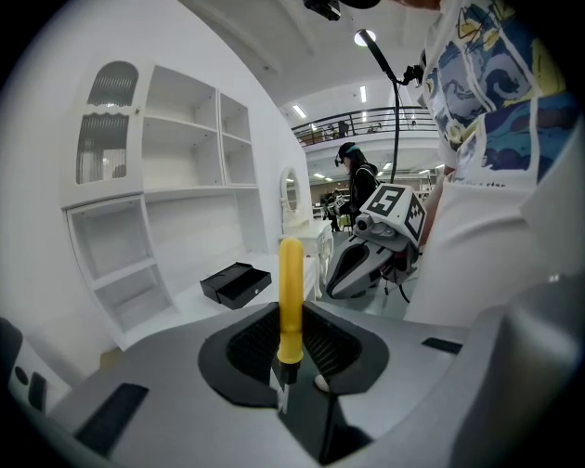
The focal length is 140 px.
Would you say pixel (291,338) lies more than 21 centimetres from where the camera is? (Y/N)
N
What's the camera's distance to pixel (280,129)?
about 167.8 centimetres
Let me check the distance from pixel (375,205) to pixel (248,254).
about 101.1 centimetres
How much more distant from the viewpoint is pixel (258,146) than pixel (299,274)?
about 111.4 centimetres
